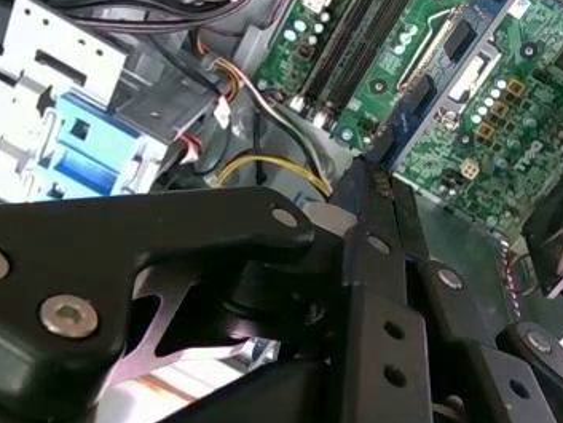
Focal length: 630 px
Relative to the surface at (134, 168), the surface at (343, 131) is further back by 5 in.
Seen from the camera, the surface at (29, 197) lies at a depth of 15 in.
Depth-wise, of the surface at (115, 13) and the surface at (249, 72), the nearer is the surface at (115, 13).
The image puts the surface at (3, 99) at a depth of 14 in.
The z-distance from the camera to the surface at (144, 94) is 15 in.
